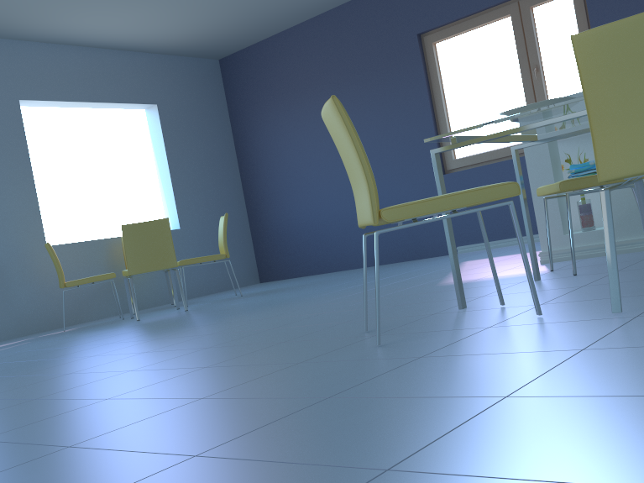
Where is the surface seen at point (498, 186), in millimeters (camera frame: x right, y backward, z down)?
(481, -2044, -151)

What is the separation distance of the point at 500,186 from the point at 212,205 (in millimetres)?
6037

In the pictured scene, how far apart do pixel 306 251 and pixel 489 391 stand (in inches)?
255

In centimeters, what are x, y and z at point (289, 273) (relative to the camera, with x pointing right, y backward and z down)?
(-35, -793, 34)

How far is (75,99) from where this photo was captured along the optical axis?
677 centimetres

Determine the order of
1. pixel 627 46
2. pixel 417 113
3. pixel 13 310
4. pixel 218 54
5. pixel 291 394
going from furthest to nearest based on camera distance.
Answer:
pixel 218 54 → pixel 417 113 → pixel 13 310 → pixel 627 46 → pixel 291 394

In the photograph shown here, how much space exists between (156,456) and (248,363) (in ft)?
3.01

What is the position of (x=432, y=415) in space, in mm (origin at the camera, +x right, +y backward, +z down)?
(180, -1203, 282)

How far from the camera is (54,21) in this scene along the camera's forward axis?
6.14 metres

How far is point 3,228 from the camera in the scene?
6.07 meters

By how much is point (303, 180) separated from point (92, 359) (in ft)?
15.5

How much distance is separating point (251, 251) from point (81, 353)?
4.71 metres

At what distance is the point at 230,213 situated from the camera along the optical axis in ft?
26.4

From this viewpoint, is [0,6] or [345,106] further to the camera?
[345,106]

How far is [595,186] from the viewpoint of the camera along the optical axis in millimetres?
3004

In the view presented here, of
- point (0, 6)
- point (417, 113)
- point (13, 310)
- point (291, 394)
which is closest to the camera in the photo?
point (291, 394)

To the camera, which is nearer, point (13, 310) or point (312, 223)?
point (13, 310)

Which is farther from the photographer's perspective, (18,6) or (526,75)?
(526,75)

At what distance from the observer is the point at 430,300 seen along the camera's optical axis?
9.97ft

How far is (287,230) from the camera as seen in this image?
7882mm

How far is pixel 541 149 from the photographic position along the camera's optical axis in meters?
3.78

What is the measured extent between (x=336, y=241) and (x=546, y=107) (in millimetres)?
5275

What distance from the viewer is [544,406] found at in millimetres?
1140
